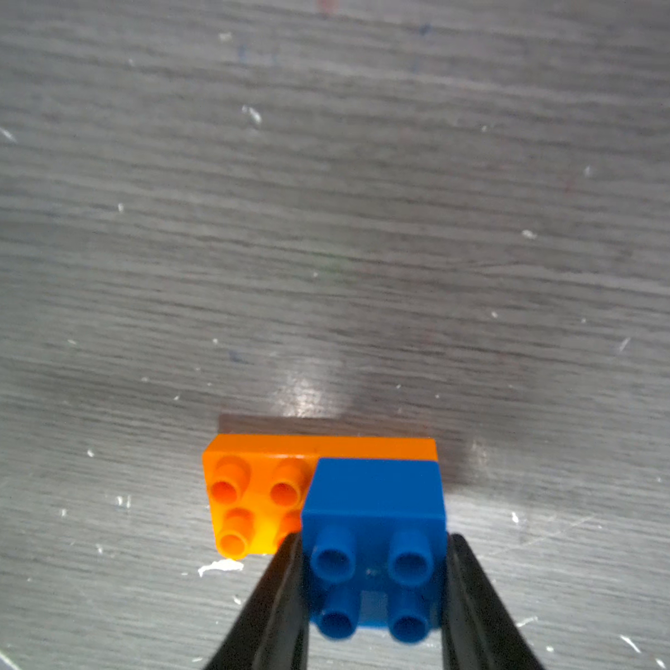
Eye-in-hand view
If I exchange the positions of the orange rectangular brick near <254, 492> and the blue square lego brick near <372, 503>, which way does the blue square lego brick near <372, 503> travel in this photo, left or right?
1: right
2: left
2
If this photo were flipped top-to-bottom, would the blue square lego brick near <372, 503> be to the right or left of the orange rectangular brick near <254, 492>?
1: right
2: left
1
